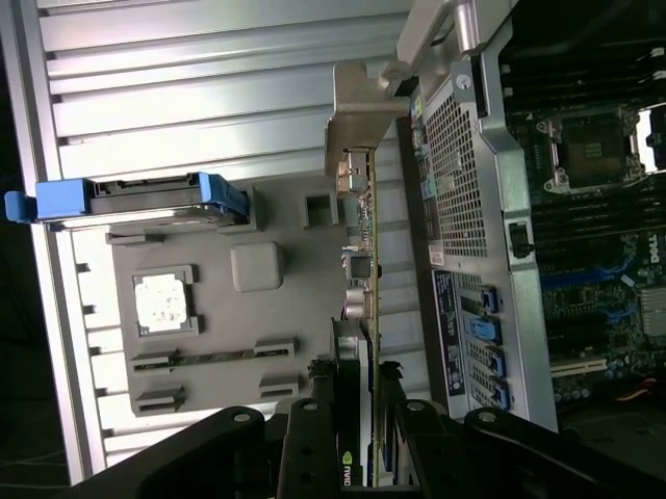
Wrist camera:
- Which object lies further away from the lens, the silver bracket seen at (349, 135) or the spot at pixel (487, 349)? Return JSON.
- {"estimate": "spot at pixel (487, 349)"}
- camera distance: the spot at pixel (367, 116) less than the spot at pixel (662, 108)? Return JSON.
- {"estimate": true}
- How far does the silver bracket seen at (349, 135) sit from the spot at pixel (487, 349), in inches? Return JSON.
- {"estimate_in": 7.4}
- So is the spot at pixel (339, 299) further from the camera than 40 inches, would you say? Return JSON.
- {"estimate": false}
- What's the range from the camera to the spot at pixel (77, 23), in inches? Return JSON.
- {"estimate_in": 15.0}
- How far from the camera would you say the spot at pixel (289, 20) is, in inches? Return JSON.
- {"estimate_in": 15.2}
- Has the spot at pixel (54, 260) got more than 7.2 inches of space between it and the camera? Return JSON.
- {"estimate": true}
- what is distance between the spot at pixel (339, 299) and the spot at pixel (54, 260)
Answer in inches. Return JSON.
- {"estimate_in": 10.7}
